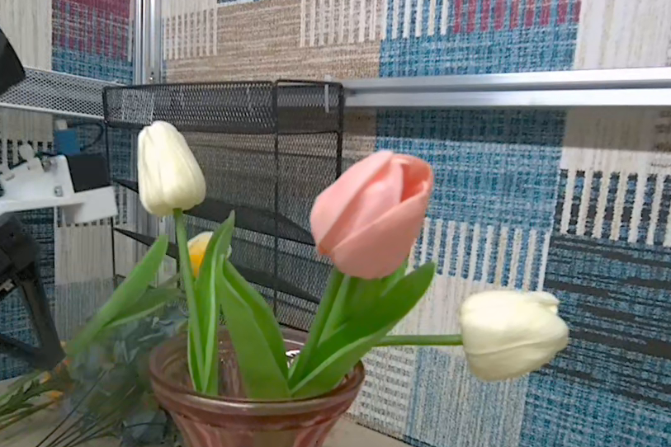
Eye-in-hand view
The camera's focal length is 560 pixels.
Question: Would a coin placed midway between the pink tulip at (370, 210) and the white tulip at (512, 327) be on the left of the white tulip at (512, 327) in the photo?
Answer: Yes

Question: From the viewpoint of someone facing the lens, which side is the white tulip at (512, 327) on when compared to the pink tulip at (370, 210), right or left?
Answer: Left

